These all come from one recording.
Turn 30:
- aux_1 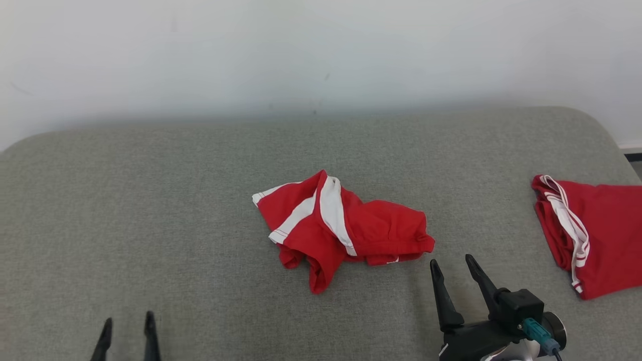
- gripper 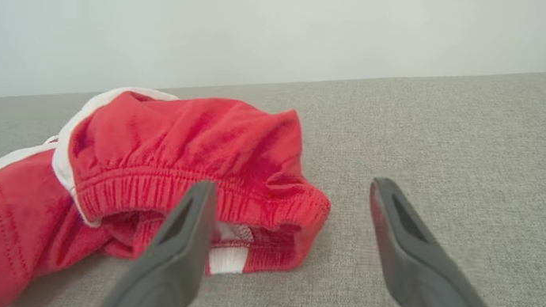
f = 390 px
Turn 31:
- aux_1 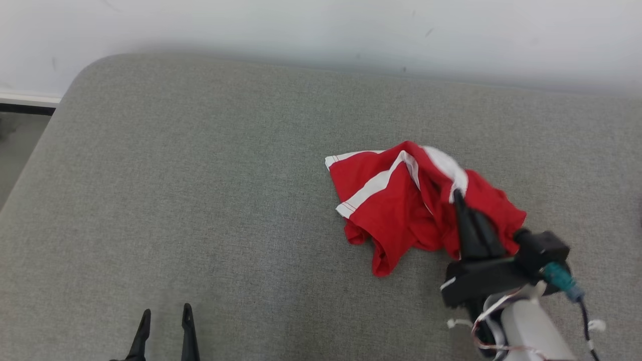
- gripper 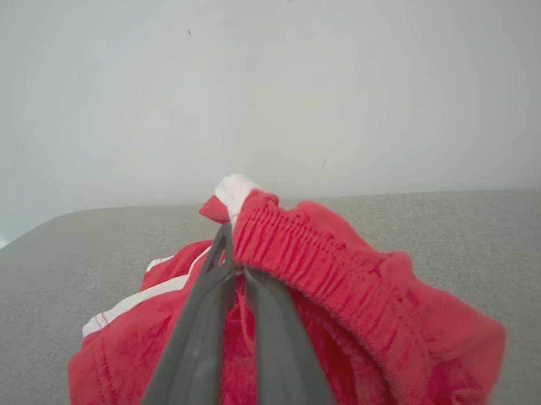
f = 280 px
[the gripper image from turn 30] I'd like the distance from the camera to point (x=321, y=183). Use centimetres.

25.5 centimeters

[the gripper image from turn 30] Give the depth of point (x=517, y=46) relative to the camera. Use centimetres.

50.6 centimeters

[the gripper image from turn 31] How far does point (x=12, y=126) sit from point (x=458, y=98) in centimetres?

95.3 centimeters

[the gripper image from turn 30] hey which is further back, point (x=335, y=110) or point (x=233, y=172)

point (x=335, y=110)

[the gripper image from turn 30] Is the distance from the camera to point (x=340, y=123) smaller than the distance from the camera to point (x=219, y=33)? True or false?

true

